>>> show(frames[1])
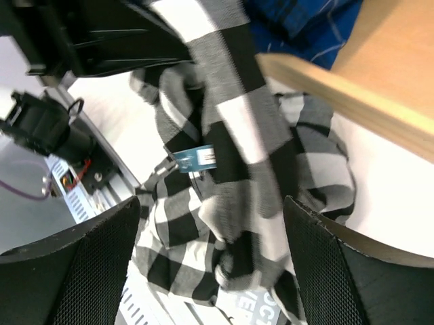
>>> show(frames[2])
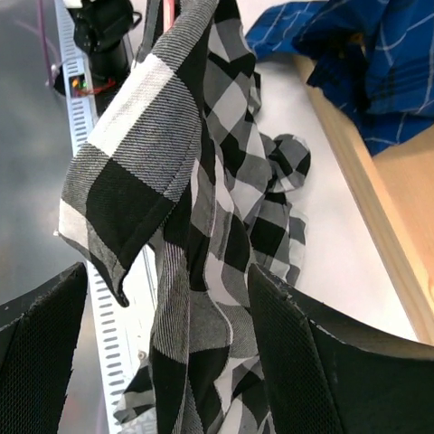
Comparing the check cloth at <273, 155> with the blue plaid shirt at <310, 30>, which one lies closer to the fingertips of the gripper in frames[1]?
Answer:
the check cloth
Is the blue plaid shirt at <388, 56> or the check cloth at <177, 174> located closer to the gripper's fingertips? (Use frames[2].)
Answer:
the check cloth
